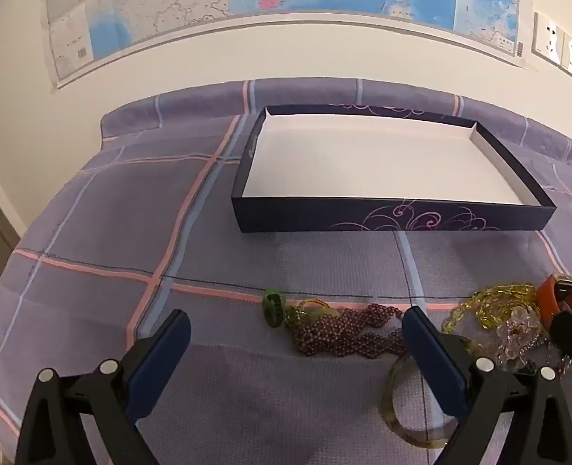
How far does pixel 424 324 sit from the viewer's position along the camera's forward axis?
0.09 metres

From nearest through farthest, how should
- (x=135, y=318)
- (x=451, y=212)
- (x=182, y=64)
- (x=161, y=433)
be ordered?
1. (x=161, y=433)
2. (x=135, y=318)
3. (x=451, y=212)
4. (x=182, y=64)

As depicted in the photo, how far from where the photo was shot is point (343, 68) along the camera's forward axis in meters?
0.34

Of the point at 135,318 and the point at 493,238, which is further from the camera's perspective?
the point at 493,238

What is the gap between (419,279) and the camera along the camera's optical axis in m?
0.15

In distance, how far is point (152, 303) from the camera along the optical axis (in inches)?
5.95

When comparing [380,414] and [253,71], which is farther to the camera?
[253,71]

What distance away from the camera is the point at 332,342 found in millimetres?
129

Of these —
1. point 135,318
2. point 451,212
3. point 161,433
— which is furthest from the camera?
point 451,212

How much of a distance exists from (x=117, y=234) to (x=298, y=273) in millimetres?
161

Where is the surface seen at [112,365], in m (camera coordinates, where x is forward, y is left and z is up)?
(0.062, 0.055, -0.042)

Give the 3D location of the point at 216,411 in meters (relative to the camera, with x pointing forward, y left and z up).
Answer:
(0.106, 0.036, -0.089)

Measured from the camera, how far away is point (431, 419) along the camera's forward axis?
3.66 inches

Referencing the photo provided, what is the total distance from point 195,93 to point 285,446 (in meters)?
0.46

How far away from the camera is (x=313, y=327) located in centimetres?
13.2

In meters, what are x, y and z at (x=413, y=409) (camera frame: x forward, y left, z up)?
(0.099, -0.064, -0.090)

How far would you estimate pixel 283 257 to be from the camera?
0.572ft

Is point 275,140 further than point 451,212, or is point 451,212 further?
point 275,140

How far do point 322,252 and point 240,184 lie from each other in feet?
0.26

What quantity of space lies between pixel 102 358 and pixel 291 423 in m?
0.12

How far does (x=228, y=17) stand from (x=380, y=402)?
0.47 metres

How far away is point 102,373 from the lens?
57 millimetres

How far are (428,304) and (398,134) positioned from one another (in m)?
0.23
